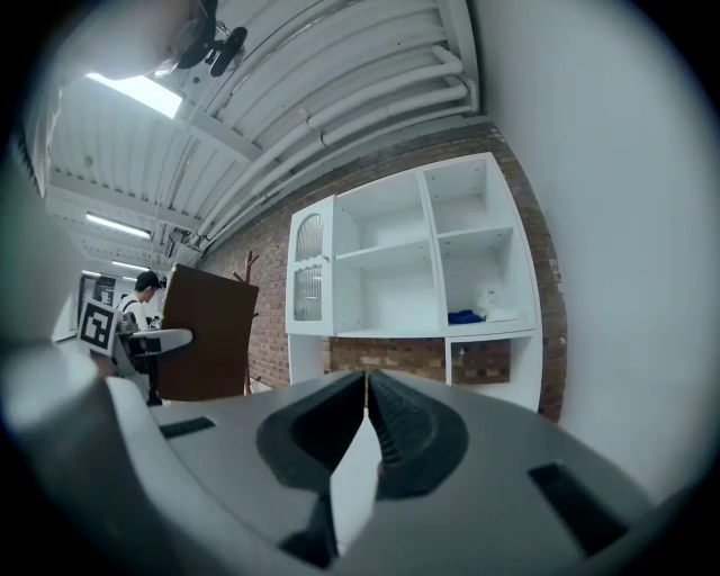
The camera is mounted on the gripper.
Need depth of the spot at pixel [404, 206] from the camera.
=> 84 cm.
Can you tell how far the book seen at [209, 333] is from the camera?
=> 22 cm.
Between the book seen at [209, 333] and the spot at pixel [214, 329], how far is it?
=> 1 cm.
The spot at pixel [300, 165] — depth?
=> 124 cm.
Where along the depth axis is the spot at pixel [214, 329], counting from the camera?
=> 23 cm.
